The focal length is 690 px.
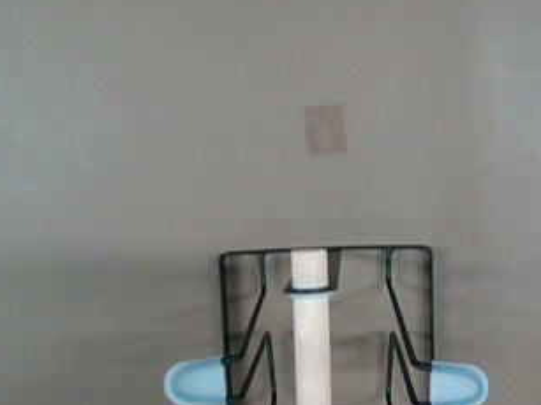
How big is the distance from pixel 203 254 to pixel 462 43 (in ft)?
0.678

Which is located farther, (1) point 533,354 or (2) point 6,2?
(2) point 6,2

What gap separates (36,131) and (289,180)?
0.525ft

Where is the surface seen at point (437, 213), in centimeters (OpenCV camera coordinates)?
(10.5, 0.7, 41.9)

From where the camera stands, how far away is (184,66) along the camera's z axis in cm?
43.7

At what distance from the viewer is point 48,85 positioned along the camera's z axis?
1.466ft

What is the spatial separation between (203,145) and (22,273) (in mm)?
142

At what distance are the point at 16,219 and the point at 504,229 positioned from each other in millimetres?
306

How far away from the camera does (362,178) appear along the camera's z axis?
0.424 meters

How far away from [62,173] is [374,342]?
222mm

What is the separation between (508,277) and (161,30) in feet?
0.863

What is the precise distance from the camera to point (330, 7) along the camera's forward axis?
0.426 m

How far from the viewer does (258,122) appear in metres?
0.432

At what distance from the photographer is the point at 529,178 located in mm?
412

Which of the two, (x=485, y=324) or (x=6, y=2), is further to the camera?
(x=6, y=2)

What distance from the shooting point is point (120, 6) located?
17.37 inches

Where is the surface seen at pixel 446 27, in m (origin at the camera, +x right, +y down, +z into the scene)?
(0.108, -0.106, 0.418)

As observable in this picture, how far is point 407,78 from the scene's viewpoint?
0.421m

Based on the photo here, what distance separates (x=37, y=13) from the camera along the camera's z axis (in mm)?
447

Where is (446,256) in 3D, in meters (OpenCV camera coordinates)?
(0.111, 0.034, 0.418)
